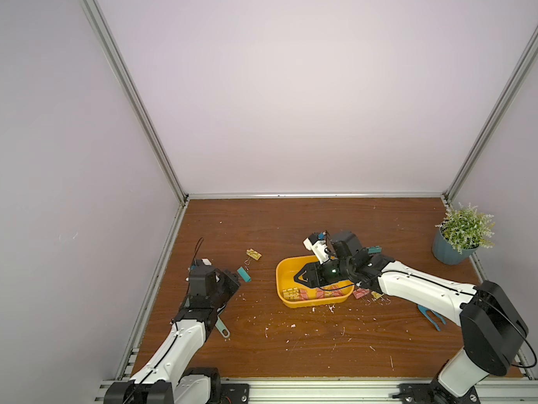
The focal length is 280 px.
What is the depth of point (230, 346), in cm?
83.9
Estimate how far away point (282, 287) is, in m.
0.962
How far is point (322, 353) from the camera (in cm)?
82.1
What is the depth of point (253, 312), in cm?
90.6
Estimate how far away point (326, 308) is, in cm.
90.9
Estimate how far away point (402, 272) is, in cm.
57.2
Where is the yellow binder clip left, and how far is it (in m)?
(252, 254), 1.026 m
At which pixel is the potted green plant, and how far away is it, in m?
(463, 229), 0.902 m
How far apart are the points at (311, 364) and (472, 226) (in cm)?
65.5
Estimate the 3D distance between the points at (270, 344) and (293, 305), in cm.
13.3
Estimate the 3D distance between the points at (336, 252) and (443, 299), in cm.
26.0
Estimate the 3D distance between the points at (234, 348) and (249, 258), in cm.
31.2
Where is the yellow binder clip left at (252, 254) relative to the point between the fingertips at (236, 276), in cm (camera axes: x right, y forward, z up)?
2.7, 13.2, 5.2
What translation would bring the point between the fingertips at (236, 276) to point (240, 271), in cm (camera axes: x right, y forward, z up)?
0.7, 2.3, 1.2
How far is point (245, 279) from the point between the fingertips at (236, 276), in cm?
3.2
